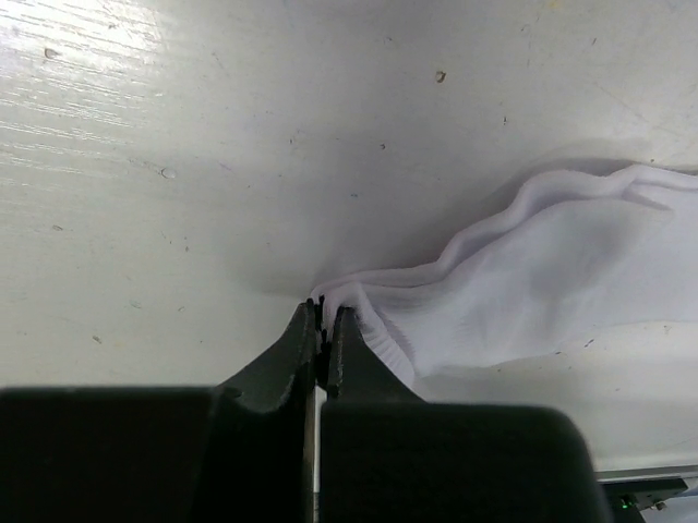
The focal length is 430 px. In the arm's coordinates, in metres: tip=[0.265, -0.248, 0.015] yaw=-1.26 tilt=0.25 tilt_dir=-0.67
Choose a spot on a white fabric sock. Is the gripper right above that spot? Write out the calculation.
White fabric sock: at (587, 251)
Spot straight below the gripper: (327, 299)
Error right in the image ≈ 0.092 m
Error up in the image ≈ 0.017 m
Image right, in the arm's axes = (cos(yaw), sin(yaw)) = (cos(-1.26), sin(-1.26)) = (0.306, -0.952)
Image up, in the arm's axes = (-sin(yaw), cos(yaw)) = (0.952, 0.306)
Move = error right × image right + error up × image up = 0.092 × (0.306, -0.952) + 0.017 × (0.952, 0.306) = (0.044, -0.082) m
Goal = tip + move = (0.265, -0.248) + (0.044, -0.082) = (0.309, -0.330) m
Length of the move = √(0.044² + (-0.082)²) = 0.093 m
Lined up (within 0.02 m)? 0.093 ≥ 0.02, so no
